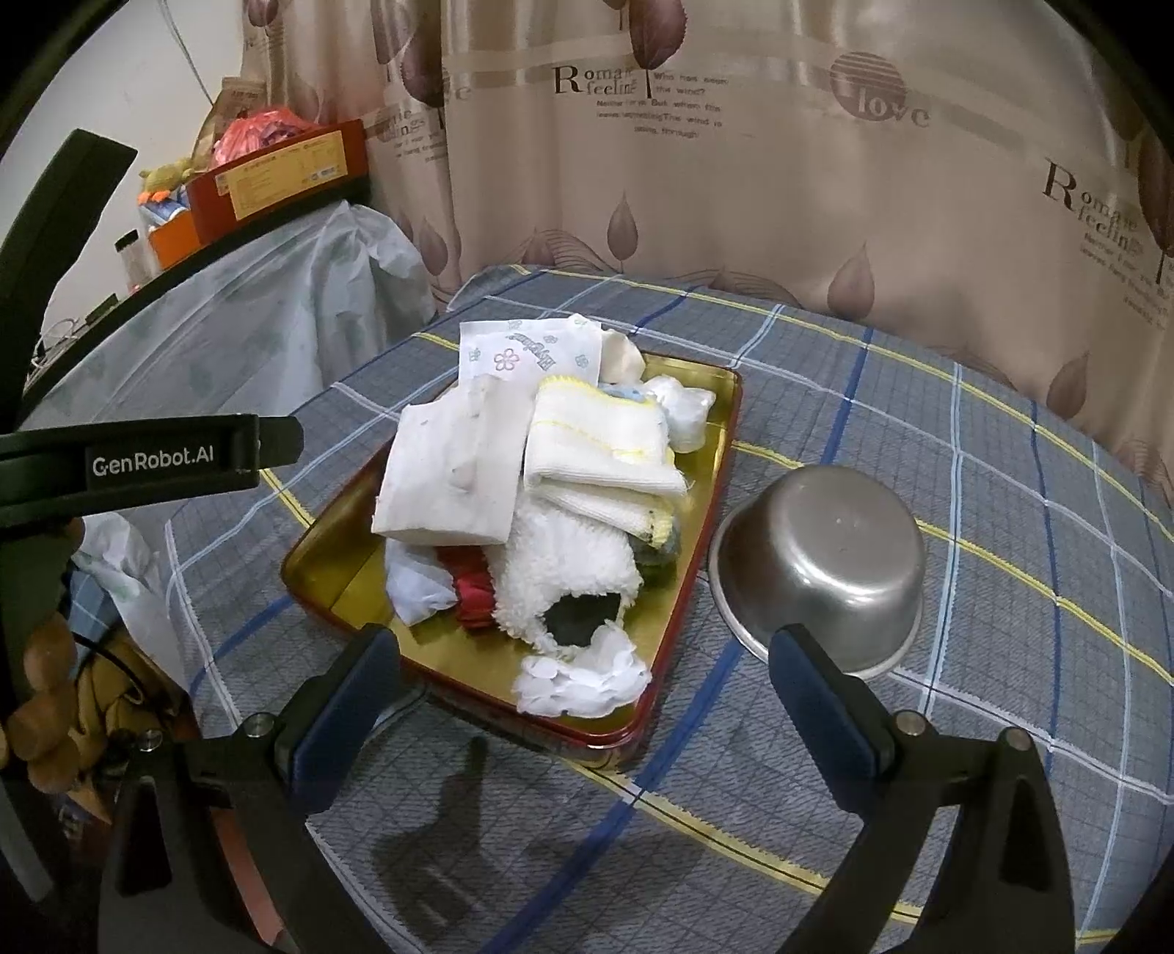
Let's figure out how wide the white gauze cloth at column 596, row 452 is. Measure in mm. Approximately 70 millimetres.
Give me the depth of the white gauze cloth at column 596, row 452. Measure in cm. 18.9 centimetres.
